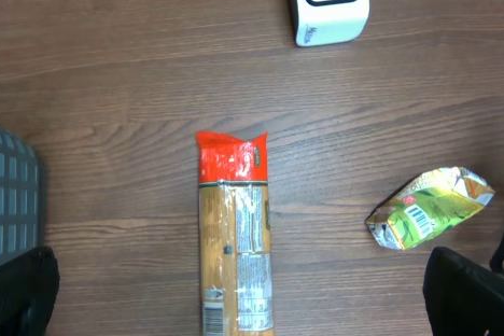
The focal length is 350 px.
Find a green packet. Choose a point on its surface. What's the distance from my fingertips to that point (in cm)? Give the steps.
Where the fingertips would meet: at (231, 267), depth ≈ 9.5 cm
Green packet: at (447, 194), depth ≈ 40.7 cm
Forward = object depth - fingertip depth = 40.7 - 9.5 = 31.2 cm
Right of the fingertips ≈ 25.0 cm
Down from the fingertips ≈ 2.6 cm
Distance = √(forward² + right² + down²) = √(31.2² + 25.0² + 2.6²) = 40.1 cm
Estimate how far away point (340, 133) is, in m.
0.461
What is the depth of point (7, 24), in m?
0.501
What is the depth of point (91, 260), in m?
0.435
